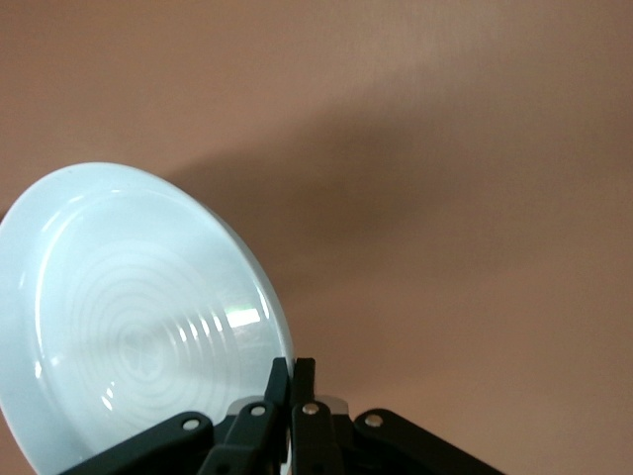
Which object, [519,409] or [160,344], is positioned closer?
[160,344]

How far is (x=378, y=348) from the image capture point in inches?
15.55

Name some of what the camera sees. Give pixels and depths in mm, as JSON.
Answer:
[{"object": "plate", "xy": [137, 316], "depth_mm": 166}]

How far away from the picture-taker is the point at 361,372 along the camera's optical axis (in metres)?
0.408

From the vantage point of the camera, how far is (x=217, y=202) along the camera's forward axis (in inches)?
14.28

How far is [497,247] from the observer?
1.127ft

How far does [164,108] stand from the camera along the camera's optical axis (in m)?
0.339

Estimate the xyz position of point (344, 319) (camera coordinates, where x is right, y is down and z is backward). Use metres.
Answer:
(0.026, 0.081, -0.388)

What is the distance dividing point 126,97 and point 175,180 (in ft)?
0.272

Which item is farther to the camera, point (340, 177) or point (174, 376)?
point (340, 177)

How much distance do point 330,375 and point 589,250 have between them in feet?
0.906

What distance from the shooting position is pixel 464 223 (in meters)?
0.340

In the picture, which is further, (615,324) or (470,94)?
(615,324)

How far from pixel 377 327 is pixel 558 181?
0.209m

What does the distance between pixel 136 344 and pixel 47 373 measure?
0.051 metres

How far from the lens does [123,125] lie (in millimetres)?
348

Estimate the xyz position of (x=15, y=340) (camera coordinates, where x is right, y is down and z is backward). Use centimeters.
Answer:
(-13.7, 4.6, -17.2)

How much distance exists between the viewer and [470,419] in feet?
1.349
